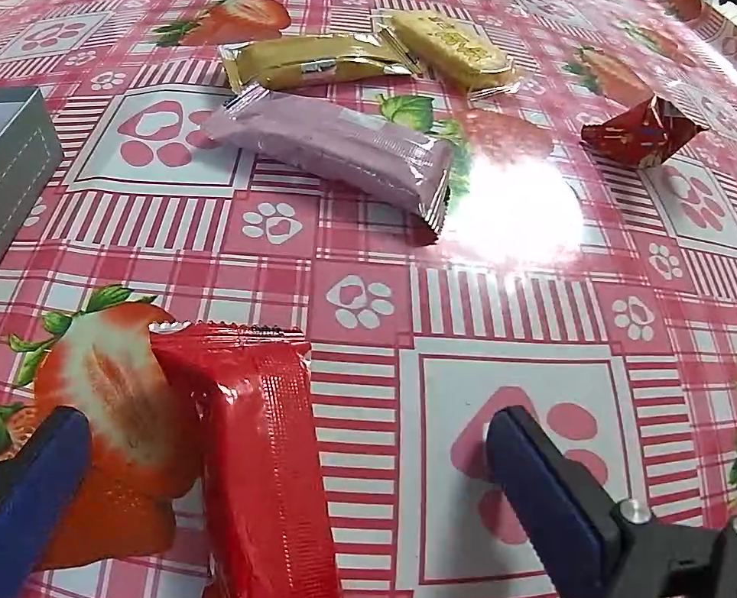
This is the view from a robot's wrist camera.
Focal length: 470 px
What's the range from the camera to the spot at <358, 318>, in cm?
13.2

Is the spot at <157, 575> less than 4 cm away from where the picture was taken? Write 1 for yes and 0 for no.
0

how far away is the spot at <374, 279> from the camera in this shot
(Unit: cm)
14.1

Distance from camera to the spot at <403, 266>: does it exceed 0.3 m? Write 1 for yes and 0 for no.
0

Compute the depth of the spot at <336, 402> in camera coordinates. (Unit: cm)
11.8

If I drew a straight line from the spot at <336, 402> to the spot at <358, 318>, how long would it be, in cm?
2.6

